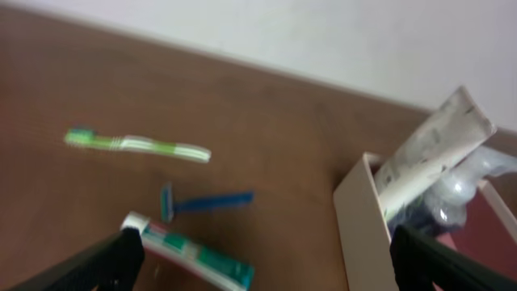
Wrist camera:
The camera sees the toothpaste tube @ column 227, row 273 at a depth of 276 mm.
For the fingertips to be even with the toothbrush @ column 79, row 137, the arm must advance 245 mm.
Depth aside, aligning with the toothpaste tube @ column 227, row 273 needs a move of 35 mm left and 171 mm down.
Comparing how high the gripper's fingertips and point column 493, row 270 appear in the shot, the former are higher.
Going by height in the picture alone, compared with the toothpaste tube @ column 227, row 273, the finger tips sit higher.
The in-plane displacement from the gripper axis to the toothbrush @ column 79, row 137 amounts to 242 mm left and 71 mm down.
